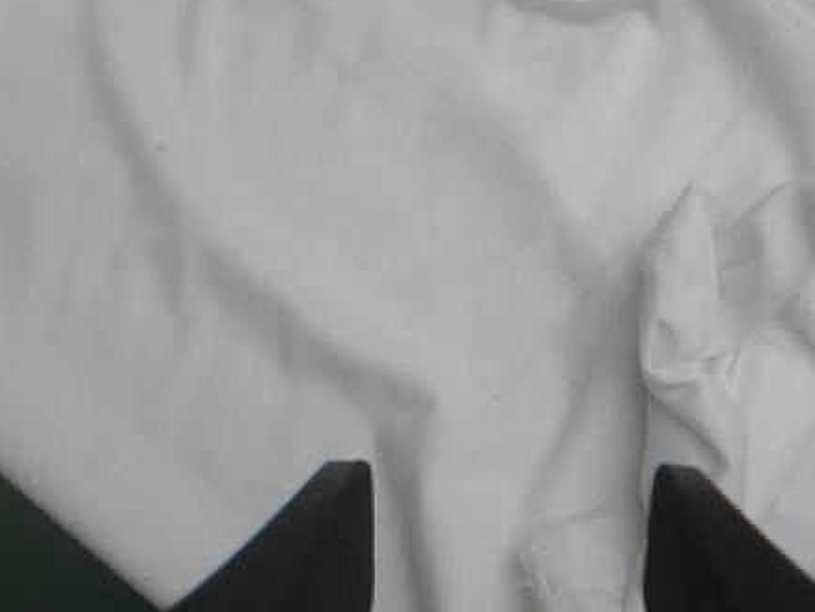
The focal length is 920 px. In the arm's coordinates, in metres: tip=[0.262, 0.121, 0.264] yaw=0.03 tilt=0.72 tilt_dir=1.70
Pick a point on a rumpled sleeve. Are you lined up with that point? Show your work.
Rumpled sleeve: pixel (782, 295)
Spot straight below the gripper: (546, 588)
Error right in the picture ≈ 0.078 m
Error up in the picture ≈ 0.093 m
Picture right, in the arm's axes = (cos(yaw), sin(yaw)) = (cos(0.03), sin(0.03)) = (1.000, 0.030)
Picture up, in the arm's axes = (-sin(yaw), cos(yaw)) = (-0.030, 1.000)
Move = error right × picture right + error up × picture up = 0.078 × (1.000, 0.030) + 0.093 × (-0.030, 1.000) = (0.075, 0.095) m
Target = tip + move = (0.262, 0.121) + (0.075, 0.095) = (0.337, 0.216) m
Length of the move = √(0.075² + 0.095²) = 0.121 m
Lined up (within 0.02 m)? 0.121 ≥ 0.02, so no
